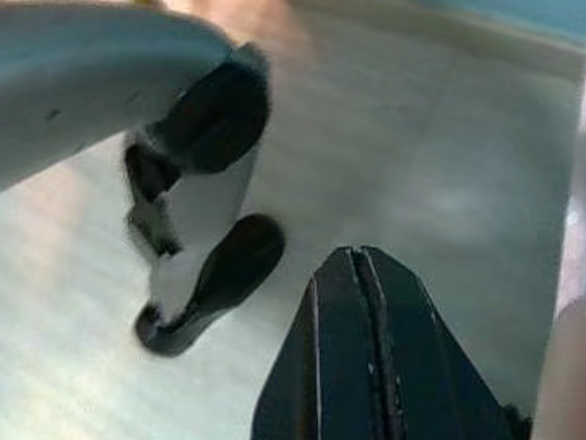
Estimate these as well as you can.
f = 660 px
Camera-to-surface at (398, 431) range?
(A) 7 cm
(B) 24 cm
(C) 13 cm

A

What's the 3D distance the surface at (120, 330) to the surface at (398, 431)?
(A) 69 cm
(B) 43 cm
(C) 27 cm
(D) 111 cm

A

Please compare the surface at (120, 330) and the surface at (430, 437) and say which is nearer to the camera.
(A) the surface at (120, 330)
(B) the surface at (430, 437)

B

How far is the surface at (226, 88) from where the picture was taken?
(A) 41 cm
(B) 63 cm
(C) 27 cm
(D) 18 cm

A

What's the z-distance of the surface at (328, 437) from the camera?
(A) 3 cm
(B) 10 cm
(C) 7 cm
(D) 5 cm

C

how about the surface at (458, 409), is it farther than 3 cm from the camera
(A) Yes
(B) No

A

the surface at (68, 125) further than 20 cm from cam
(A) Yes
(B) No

A

